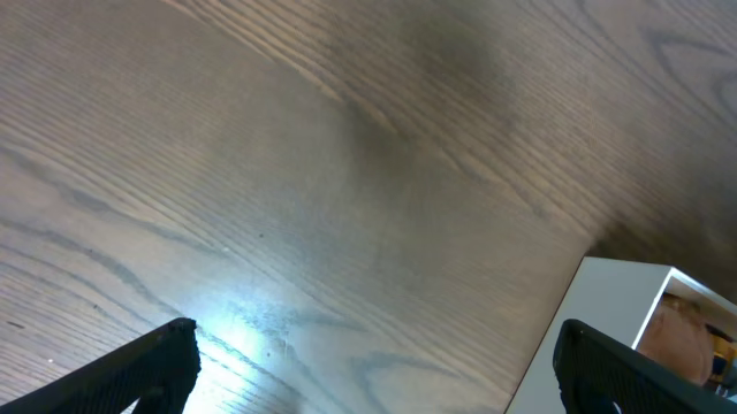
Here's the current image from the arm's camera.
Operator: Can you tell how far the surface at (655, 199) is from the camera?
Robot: 40.9 centimeters
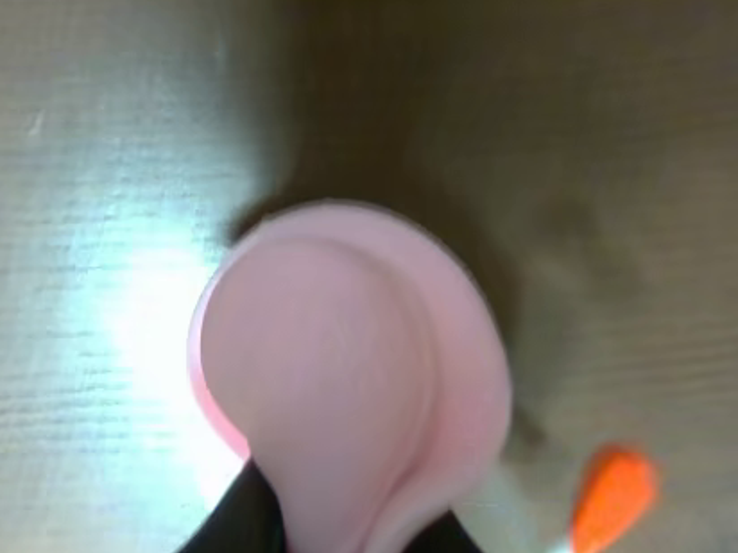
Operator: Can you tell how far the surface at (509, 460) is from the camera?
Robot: 15.8 centimeters
